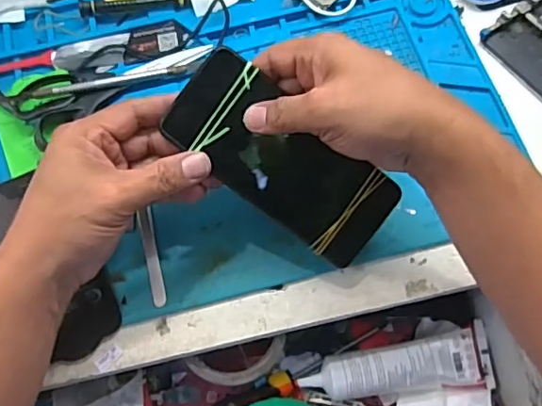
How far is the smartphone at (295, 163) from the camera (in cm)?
39.1
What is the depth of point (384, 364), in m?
0.456
